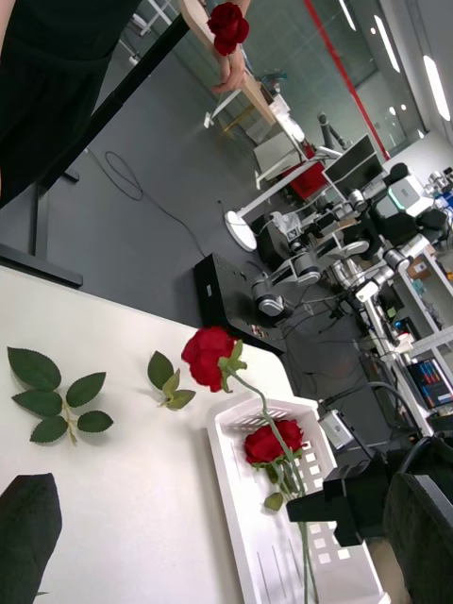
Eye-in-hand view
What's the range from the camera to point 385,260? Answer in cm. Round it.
Close to 204 cm.
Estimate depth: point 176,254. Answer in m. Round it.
2.53 m or so.
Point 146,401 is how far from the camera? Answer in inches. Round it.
Somewhere near 23 in.
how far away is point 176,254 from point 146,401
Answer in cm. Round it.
My estimate is 201 cm.
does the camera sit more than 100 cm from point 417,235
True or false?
true
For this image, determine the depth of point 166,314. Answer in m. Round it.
It's 2.10 m away.
